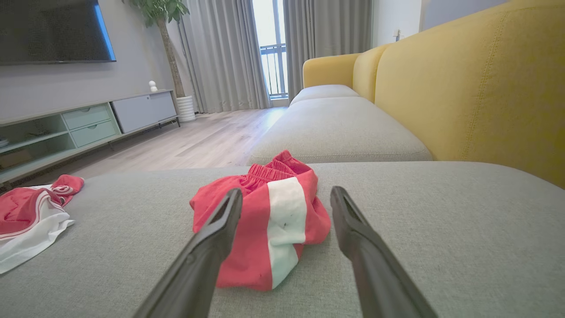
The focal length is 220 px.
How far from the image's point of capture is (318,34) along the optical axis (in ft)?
10.494

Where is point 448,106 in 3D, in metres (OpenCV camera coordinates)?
(0.444, -0.188, 0.570)

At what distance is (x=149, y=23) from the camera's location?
2879mm

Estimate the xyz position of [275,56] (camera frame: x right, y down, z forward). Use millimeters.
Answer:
(-119, -1982, 3579)

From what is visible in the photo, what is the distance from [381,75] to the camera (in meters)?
1.315

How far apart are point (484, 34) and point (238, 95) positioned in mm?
3733

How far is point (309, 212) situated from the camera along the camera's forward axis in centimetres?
21.7

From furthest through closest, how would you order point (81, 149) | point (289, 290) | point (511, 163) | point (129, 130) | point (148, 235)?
1. point (129, 130)
2. point (81, 149)
3. point (511, 163)
4. point (148, 235)
5. point (289, 290)

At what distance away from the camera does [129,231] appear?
0.306 m

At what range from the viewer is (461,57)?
0.513 meters

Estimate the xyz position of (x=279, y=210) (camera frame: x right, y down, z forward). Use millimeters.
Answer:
(-3, 31, 204)

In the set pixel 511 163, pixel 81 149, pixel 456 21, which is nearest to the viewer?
pixel 511 163

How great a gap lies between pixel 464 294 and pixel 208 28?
430.0 cm

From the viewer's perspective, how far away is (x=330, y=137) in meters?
0.692

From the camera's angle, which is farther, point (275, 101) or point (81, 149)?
point (275, 101)

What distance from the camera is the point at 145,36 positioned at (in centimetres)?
284.8

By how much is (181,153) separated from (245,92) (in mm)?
2257

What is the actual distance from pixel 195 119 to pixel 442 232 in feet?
12.258

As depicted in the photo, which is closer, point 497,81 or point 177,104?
point 497,81

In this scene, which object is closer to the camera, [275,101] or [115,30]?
[115,30]

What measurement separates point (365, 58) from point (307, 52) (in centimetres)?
182.7

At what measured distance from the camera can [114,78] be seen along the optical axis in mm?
2436

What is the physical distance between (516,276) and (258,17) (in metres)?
4.158
